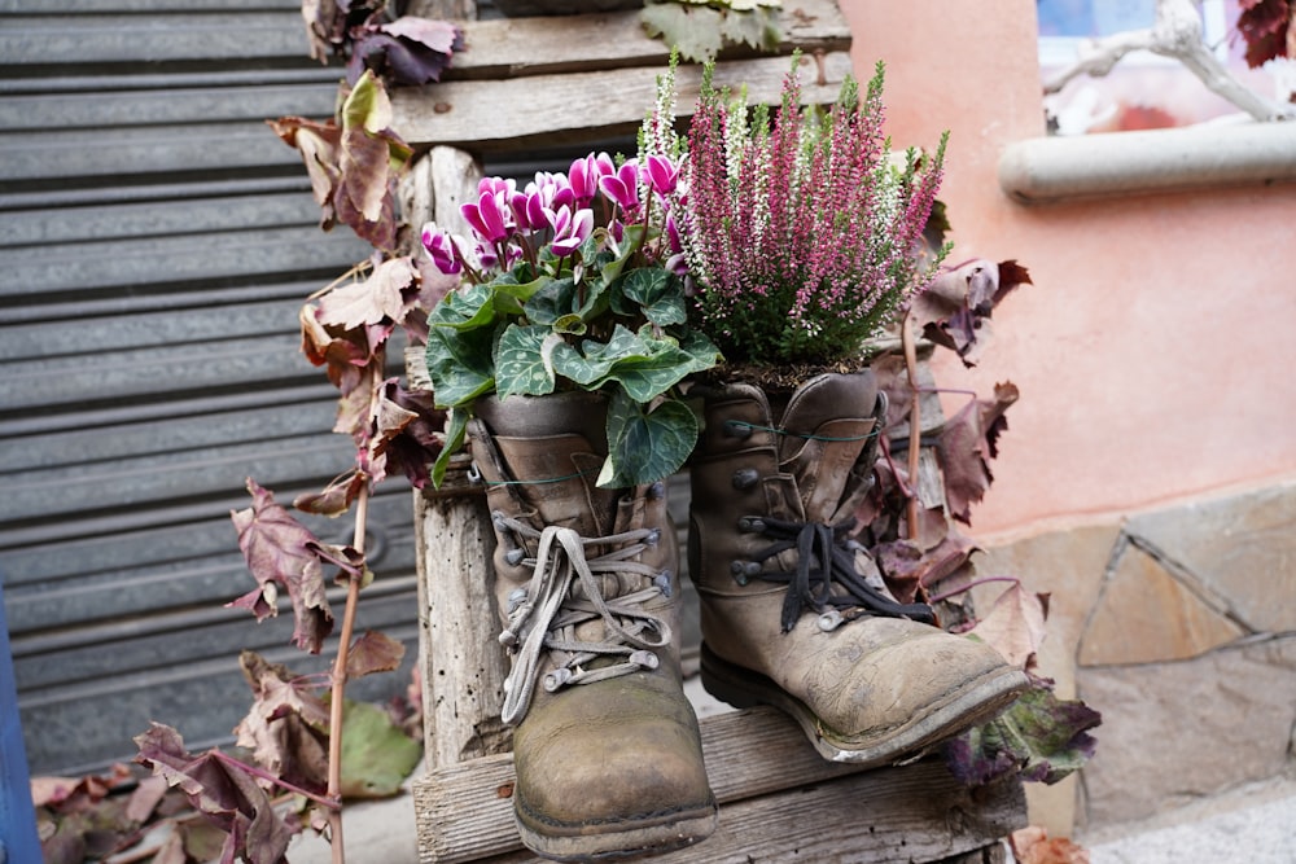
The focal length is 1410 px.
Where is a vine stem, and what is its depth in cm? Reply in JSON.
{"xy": [911, 424], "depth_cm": 132.4}
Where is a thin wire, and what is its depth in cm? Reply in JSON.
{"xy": [804, 434], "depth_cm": 108.9}
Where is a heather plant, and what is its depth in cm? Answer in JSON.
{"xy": [801, 224], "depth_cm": 104.3}
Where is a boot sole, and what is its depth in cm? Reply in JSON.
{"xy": [896, 738], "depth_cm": 95.6}
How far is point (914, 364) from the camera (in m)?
1.33
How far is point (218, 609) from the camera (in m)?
1.58
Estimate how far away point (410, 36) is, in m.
1.28
